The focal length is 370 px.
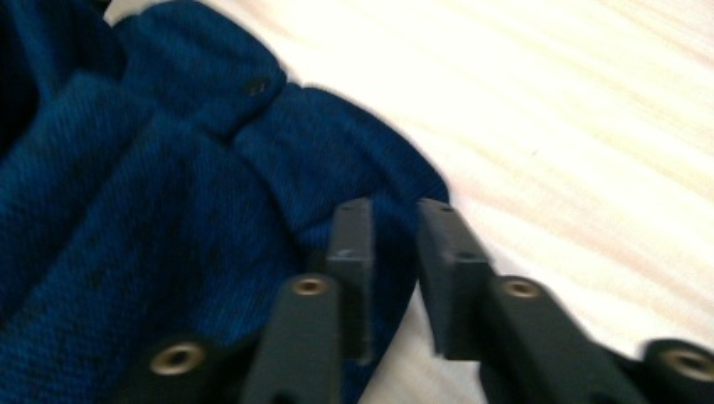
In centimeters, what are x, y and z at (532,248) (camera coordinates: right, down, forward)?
(6.5, 1.7, 13.5)

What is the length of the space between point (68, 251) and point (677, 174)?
0.21 metres

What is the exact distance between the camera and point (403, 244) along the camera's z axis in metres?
0.11

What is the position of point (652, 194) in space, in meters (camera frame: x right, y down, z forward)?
(0.116, -0.003, 0.142)

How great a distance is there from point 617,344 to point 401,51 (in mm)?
148

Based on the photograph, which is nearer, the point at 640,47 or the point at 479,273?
the point at 479,273

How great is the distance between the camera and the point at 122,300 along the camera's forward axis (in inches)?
2.98

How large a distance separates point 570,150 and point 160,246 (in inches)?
6.05

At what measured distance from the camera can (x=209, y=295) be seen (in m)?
0.09

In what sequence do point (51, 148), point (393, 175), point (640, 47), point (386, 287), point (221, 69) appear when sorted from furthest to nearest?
1. point (640, 47)
2. point (221, 69)
3. point (393, 175)
4. point (386, 287)
5. point (51, 148)

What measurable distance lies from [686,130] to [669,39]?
0.06m

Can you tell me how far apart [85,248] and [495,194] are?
13.3 centimetres

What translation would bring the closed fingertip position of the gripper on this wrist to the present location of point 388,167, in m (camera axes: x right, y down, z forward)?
(0.002, -0.018, 0.014)

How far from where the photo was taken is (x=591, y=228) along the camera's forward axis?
0.14 metres

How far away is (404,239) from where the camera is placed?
0.11 m

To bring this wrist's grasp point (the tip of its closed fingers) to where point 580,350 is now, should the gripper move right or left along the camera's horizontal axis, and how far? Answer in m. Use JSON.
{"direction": "right", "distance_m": 0.022}

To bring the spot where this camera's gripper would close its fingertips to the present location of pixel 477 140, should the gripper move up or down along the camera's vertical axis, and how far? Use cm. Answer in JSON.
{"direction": "up", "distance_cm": 3.2}

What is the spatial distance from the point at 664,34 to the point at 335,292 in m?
0.22

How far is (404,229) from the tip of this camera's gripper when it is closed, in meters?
0.007

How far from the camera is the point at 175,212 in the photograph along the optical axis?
0.08 metres

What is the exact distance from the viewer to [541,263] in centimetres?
13.2

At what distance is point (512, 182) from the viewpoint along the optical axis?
14.6 cm

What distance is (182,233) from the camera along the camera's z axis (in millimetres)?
85

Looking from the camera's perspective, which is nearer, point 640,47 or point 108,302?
point 108,302

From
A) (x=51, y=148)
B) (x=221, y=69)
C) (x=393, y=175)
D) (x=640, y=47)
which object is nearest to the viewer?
(x=51, y=148)

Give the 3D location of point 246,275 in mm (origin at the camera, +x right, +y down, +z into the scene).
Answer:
(-27, 18, 91)

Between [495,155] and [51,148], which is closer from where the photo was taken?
[51,148]
